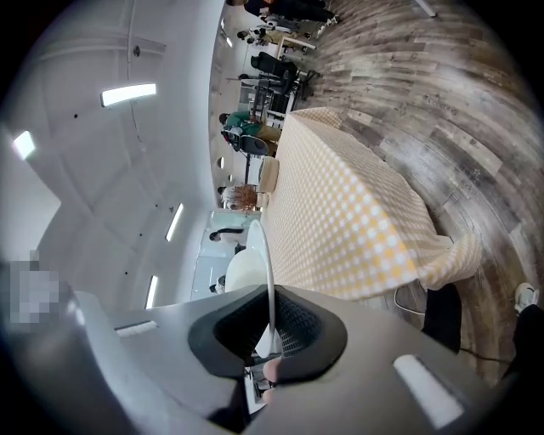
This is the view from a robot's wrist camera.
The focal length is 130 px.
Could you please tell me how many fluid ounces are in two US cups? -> There are 16 US fluid ounces in two US cups.
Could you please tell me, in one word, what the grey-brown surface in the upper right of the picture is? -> Floor
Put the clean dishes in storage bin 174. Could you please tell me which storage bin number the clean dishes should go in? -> The clean dishes should go in storage bin 174.
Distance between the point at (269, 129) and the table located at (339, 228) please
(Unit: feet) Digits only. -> 6.9
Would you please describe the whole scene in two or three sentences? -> The photo shows a bright indoor room turned on its side, with a white ceiling and several lights on the left. A long covered table stretches away from the dark gripper in the foreground. Several people and some office-style furniture can be seen in the background.
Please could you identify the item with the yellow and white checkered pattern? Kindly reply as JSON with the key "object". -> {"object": "tablecloth"}
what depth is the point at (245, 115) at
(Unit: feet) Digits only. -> 5.4
